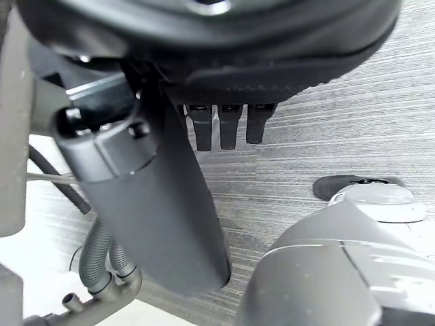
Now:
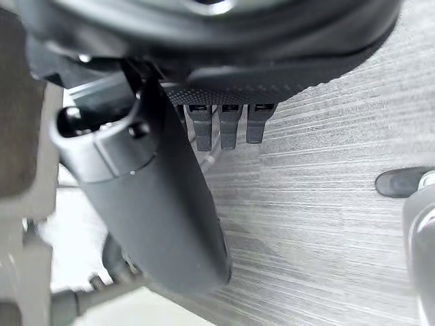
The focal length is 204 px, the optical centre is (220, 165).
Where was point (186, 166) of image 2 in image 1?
on the gripper
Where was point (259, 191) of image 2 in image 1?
[255, 185]
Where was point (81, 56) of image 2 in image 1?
on the gripper
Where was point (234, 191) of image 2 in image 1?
[227, 184]
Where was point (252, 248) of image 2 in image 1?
[244, 245]
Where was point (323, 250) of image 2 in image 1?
hidden
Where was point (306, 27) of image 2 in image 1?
on the gripper
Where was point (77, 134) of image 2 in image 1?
on the gripper
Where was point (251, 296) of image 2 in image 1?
[242, 294]
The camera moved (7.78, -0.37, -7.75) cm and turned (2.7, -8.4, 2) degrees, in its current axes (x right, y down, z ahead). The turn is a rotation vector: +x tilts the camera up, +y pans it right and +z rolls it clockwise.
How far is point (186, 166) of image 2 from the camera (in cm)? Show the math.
Same point in image 1: it moves with the camera, so can't triangulate
Estimated depth ≈ 6.5 cm
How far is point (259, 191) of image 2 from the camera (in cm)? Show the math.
Same point in image 1: (255, 185)
Lens distortion: small
With the camera's turn undone = (255, 185) rotated by (-2.7, 8.4, -2) degrees = (288, 194)
Parallax in x = 288 - 259 = 29 px
Pixels from centre = 288 - 220 = 68 px
Depth = (focal length · move right - pixels from centre · move ahead) / parallax = (204 · 7.78 - 68 · (-7.75)) / 29 = (1587.12 - (-527)) / 29 = 2114.12 / 29 = 72.9 cm
